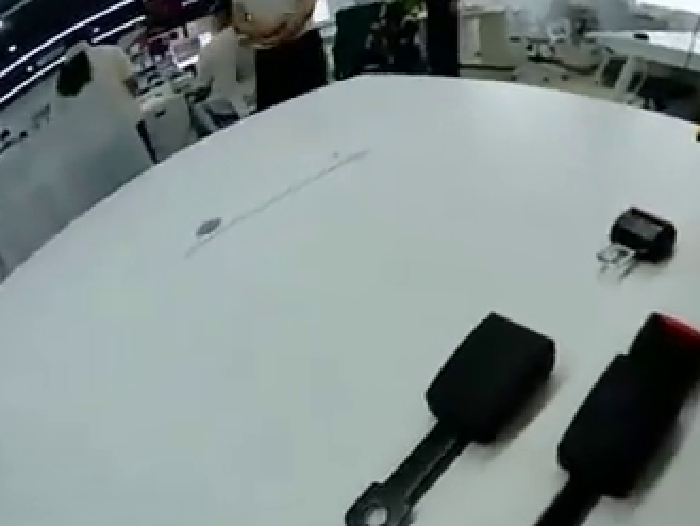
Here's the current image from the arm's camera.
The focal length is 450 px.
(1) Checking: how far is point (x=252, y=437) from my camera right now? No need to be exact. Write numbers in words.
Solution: Twenty-eight centimetres
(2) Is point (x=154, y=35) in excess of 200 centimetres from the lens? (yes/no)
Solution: Yes
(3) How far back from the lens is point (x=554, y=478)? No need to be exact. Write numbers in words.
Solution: Twenty centimetres
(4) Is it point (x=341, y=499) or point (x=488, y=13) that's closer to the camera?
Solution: Point (x=341, y=499)
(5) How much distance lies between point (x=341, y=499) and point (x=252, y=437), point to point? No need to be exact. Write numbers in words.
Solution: Eight centimetres
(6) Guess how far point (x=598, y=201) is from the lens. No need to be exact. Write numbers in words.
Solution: Forty-one centimetres
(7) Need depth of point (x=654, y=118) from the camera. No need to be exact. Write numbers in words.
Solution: Sixty-one centimetres
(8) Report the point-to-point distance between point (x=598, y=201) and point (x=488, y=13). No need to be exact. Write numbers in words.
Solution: Three hundred eighty-four centimetres
